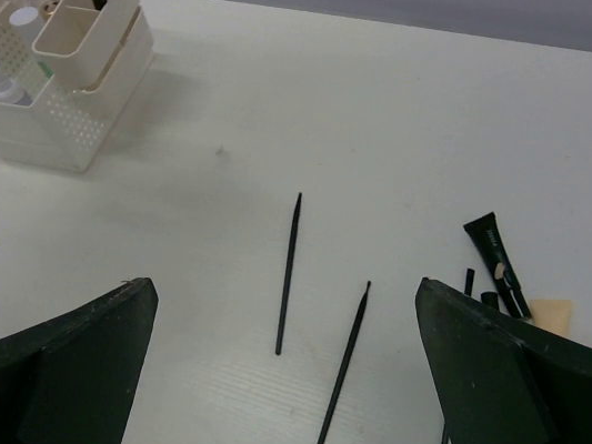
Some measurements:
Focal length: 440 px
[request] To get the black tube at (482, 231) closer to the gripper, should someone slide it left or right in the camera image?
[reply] left
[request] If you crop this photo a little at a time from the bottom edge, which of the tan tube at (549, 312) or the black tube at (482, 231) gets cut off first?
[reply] the tan tube
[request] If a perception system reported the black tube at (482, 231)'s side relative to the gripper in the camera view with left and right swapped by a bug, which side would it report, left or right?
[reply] left
